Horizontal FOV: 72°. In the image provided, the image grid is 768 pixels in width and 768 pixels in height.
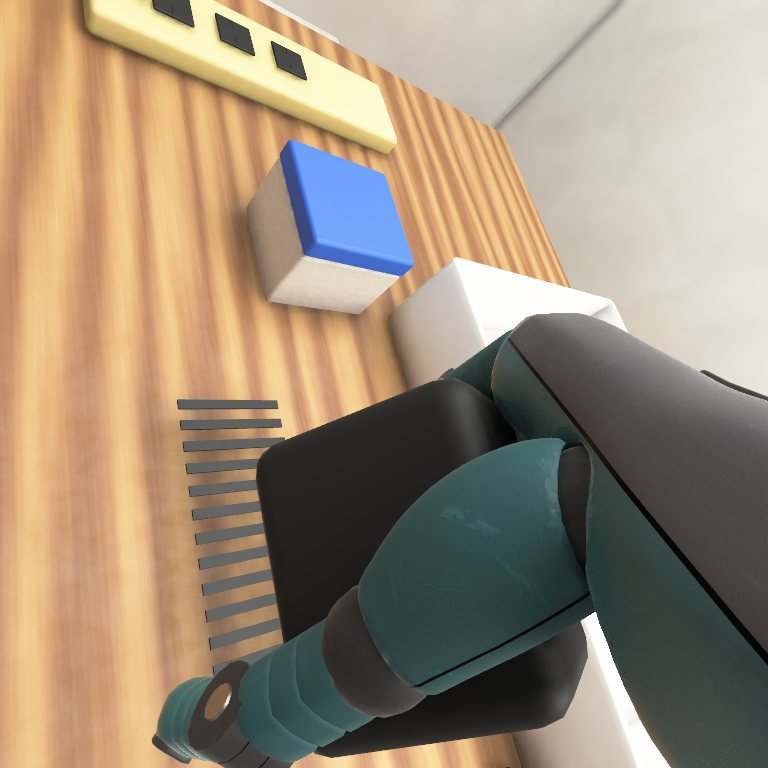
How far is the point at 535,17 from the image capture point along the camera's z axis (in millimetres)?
1905

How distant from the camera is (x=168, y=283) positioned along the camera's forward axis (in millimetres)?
509

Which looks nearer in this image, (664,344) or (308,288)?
(308,288)

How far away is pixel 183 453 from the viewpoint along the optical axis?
0.446 m

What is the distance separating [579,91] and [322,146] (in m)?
1.716

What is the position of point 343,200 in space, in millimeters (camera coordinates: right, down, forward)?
(-42, -191, 550)

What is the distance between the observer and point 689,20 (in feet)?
5.724

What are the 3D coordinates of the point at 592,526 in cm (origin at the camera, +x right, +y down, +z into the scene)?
(2.8, 1.9, 7.1)

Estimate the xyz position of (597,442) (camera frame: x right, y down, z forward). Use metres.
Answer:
(0.032, 0.009, 0.078)

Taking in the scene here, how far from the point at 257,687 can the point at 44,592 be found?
0.331m

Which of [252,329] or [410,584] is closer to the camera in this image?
[410,584]

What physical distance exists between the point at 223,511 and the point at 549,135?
2195mm

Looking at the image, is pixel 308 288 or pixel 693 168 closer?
pixel 308 288

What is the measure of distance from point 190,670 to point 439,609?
1.234ft

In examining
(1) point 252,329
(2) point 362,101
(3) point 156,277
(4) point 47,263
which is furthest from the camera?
(2) point 362,101

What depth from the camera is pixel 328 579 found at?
0.370 feet

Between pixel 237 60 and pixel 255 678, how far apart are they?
0.755 meters

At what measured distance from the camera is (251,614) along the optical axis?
0.424 meters

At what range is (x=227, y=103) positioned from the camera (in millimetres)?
678

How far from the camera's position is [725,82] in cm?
165.9

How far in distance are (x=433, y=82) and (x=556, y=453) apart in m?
2.298

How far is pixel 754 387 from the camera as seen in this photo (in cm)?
157.8

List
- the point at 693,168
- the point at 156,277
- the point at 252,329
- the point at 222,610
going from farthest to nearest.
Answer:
the point at 693,168
the point at 252,329
the point at 156,277
the point at 222,610
